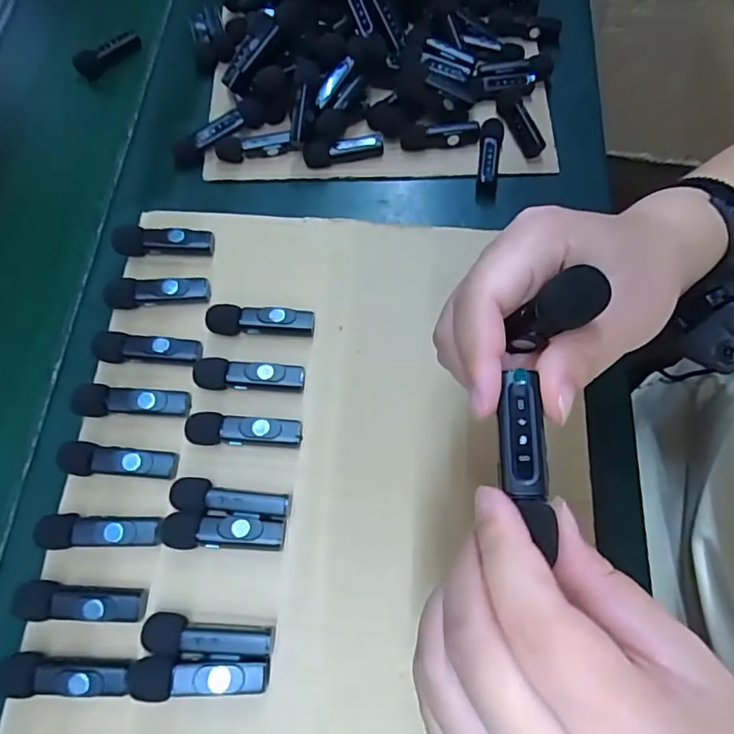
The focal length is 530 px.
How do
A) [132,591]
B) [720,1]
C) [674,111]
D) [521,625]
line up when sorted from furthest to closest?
1. [674,111]
2. [720,1]
3. [132,591]
4. [521,625]

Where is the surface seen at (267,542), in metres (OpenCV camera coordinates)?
(-0.053, 0.094, 0.285)

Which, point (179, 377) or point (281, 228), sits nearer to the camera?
point (179, 377)

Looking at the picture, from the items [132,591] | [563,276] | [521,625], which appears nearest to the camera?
[521,625]

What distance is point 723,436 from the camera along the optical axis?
0.287 metres

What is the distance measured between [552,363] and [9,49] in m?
0.933

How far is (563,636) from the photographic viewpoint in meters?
0.135

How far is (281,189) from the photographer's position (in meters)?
0.440

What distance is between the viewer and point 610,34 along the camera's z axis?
63.6cm

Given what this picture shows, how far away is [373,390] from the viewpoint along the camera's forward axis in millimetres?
331

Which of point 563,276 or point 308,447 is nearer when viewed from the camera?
point 563,276

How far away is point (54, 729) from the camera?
0.866 feet

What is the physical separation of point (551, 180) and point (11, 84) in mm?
811

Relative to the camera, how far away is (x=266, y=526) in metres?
0.289

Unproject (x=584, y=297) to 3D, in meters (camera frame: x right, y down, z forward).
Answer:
(0.075, -0.024, 0.185)

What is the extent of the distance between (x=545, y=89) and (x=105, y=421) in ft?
1.435

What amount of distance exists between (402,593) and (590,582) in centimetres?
14.5

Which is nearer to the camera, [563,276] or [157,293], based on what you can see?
[563,276]

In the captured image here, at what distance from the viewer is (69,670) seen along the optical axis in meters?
0.260

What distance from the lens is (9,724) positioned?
0.863 ft

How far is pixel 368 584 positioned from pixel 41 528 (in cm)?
17.8

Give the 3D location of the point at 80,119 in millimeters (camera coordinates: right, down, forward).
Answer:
(-466, -403, 869)

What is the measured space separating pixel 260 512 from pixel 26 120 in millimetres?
852
